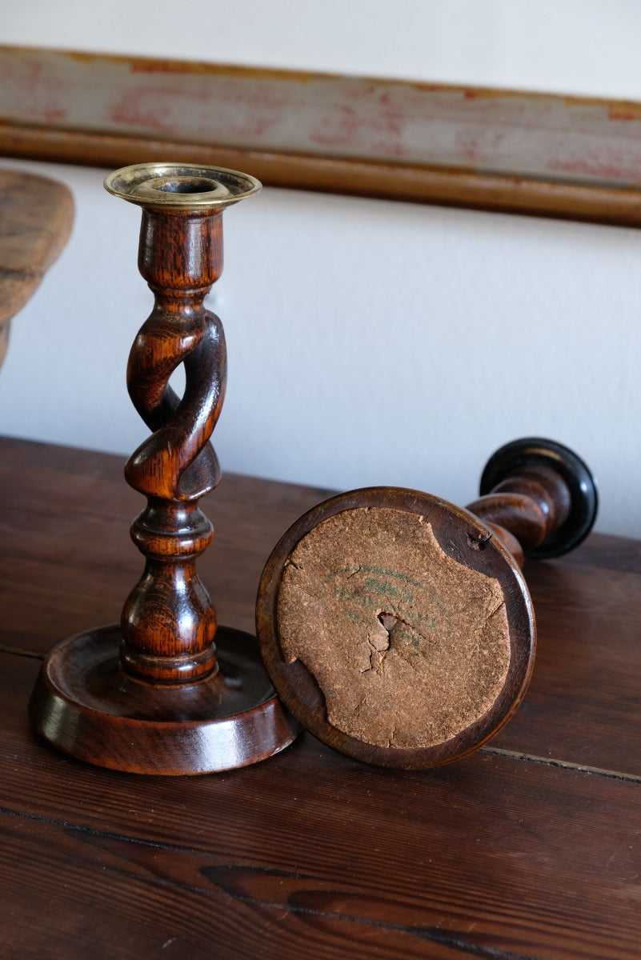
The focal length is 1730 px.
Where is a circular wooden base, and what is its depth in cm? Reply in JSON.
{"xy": [396, 628], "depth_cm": 65.4}
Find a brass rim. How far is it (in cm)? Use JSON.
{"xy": [182, 186], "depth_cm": 65.2}
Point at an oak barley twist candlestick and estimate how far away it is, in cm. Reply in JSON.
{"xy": [169, 610], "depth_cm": 67.0}
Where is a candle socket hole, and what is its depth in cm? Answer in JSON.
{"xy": [186, 186], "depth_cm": 65.2}
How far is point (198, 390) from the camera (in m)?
0.655
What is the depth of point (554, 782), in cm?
68.0
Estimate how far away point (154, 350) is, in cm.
64.4
